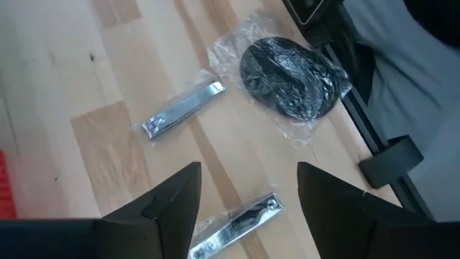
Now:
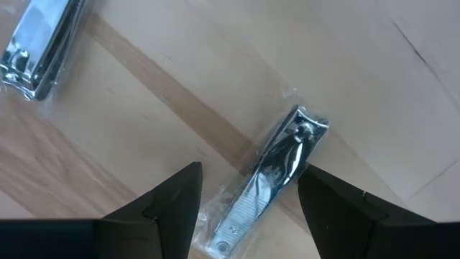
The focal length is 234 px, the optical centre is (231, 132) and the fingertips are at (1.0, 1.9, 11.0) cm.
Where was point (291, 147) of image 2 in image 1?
[264, 209]
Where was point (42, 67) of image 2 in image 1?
[164, 128]
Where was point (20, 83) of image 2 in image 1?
[150, 131]
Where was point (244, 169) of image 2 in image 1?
[232, 212]
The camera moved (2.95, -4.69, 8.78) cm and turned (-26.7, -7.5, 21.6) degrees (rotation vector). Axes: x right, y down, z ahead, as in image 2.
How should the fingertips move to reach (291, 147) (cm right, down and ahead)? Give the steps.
Match in image 1: (264, 209)
Lens distortion: small
With the camera's turn undone = (264, 209) rotated by (26.7, 7.5, -21.6) degrees = (300, 77)
Parallax in y = 77 − 147 = -70 px
Pixels from centre = 77 − 132 = -55 px
Depth = (focal length × move down − pixels from centre × move ahead) ÷ parallax = (234 × (-4.69) − (-55) × 8.78) ÷ (-70) = (-1097.46 − (-482.9)) ÷ (-70) = -614.56 ÷ (-70) = 8.8 cm
Right of the camera = (x − centre x) × depth ÷ focal length = (291 − 231) × 8.8 ÷ 234 = 2.3 cm
Down from the camera = (y − centre y) × depth ÷ focal length = (147 − 132) × 8.8 ÷ 234 = 0.6 cm
From the fingertips = (right, down, depth) − fingertips = (2.3, 0.6, 8.8) − (1.0, 1.9, 11.0) = (1.3, -1.3, -2.2) cm
Would closing now pinch that exact spot? no
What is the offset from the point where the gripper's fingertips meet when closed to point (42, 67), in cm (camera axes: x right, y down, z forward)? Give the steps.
Match in image 1: (164, 128)
Lens distortion: small
With the camera's turn undone = (164, 128) rotated by (26.7, 7.5, -21.6) degrees = (173, 37)
Parallax in x = 173 − 42 = 131 px
Pixels from centre = 173 − 231 = -58 px
Depth = (focal length × move right − pixels from centre × move ahead) ÷ parallax = (234 × 2.95 − (-58) × 8.78) ÷ 131 = (690.3 − (-509.24)) ÷ 131 = 1199.54 ÷ 131 = 9.2 cm
Right of the camera = (x − centre x) × depth ÷ focal length = (42 − 231) × 9.2 ÷ 234 = -7.4 cm
Down from the camera = (y − centre y) × depth ÷ focal length = (67 − 132) × 9.2 ÷ 234 = -2.6 cm
From the fingertips = (right, down, depth) − fingertips = (-7.4, -2.6, 9.2) − (1.0, 1.9, 11.0) = (-8.4, -4.5, -1.8) cm
Would closing now pinch that exact spot? no
